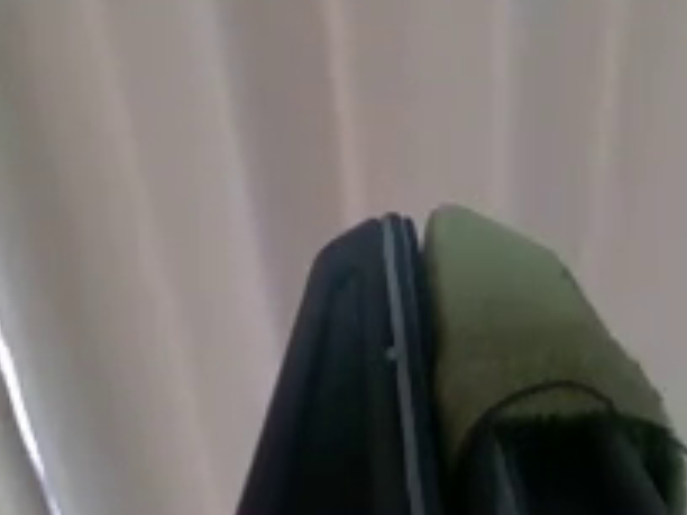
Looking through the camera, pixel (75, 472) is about 869 mm away.
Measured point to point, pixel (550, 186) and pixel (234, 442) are 328 mm apart.
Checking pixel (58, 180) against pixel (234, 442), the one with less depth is pixel (58, 180).
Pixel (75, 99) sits 710 mm from the camera.
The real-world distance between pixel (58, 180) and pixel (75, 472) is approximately 263 mm.
